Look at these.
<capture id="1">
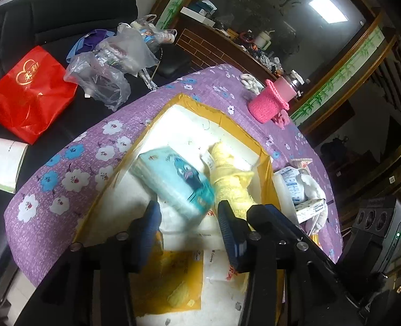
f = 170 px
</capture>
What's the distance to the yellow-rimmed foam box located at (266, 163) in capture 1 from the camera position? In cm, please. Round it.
Approx. 26 centimeters.
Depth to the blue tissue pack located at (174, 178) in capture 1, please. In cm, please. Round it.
Approx. 14 centimeters.
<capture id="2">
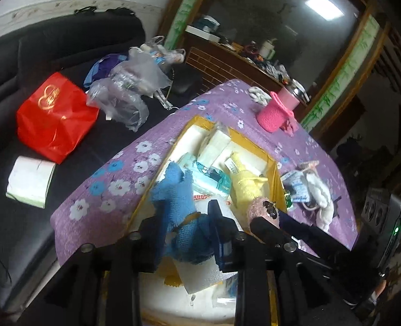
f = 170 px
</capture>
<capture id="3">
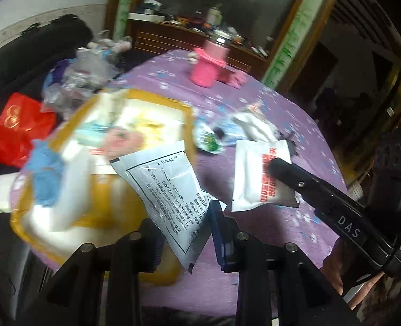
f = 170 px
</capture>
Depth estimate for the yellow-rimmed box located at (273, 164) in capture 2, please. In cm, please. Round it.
Approx. 30 centimeters.
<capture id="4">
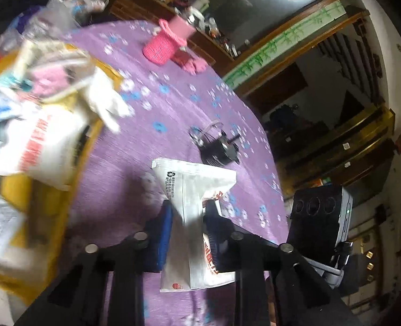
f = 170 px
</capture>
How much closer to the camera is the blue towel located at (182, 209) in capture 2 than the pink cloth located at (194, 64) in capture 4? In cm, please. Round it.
40 centimeters.
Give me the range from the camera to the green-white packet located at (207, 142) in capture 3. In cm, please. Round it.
Approx. 30 centimeters.
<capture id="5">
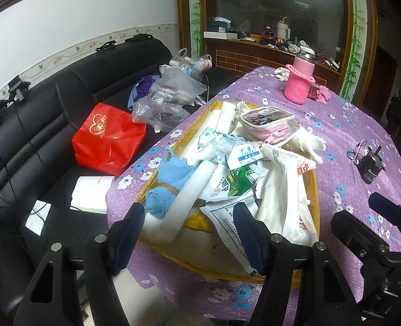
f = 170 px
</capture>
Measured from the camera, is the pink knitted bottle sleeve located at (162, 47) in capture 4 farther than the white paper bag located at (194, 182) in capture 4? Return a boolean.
True
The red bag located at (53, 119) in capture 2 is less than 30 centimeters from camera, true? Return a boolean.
False
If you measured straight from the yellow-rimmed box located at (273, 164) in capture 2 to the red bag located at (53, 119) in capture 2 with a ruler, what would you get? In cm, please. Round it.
Approx. 73 centimeters.
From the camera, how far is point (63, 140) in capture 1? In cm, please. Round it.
Approx. 38 centimeters.
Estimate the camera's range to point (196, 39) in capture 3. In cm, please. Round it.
Approx. 99 centimeters.
